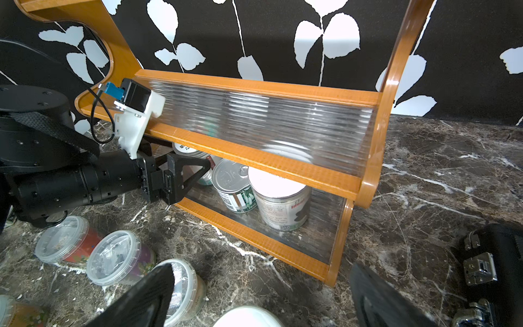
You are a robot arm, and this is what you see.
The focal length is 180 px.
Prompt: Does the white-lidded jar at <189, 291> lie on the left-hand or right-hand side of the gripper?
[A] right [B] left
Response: [B] left

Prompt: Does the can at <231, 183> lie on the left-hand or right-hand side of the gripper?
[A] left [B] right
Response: [A] left

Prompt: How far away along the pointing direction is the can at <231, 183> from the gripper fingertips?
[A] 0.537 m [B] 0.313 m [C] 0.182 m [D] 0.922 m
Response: [C] 0.182 m

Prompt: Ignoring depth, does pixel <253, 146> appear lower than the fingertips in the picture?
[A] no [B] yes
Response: [A] no

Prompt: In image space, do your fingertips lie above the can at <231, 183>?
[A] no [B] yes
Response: [A] no

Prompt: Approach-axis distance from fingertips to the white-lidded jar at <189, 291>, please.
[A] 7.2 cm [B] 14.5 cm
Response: [A] 7.2 cm

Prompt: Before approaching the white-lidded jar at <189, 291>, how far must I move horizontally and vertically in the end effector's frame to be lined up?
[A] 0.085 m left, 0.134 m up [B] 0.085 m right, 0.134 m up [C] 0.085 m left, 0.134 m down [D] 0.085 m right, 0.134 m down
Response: [C] 0.085 m left, 0.134 m down

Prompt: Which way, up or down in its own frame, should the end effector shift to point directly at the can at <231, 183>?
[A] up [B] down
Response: [B] down

